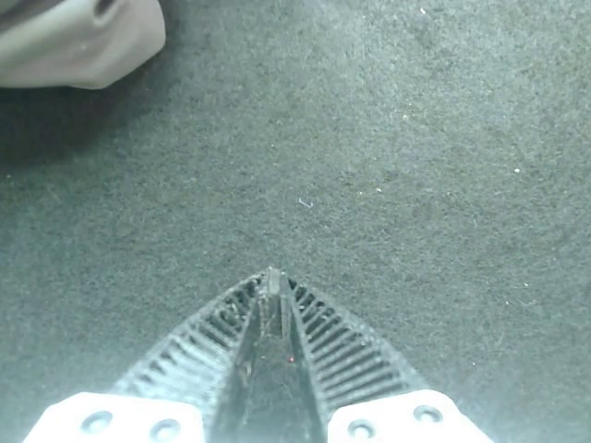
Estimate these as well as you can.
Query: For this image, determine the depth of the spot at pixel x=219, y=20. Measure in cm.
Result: It's roughly 15.7cm from the lens.
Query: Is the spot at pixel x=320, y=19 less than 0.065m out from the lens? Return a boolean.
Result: False
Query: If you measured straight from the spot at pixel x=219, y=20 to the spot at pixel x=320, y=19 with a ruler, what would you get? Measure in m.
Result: approx 0.038m
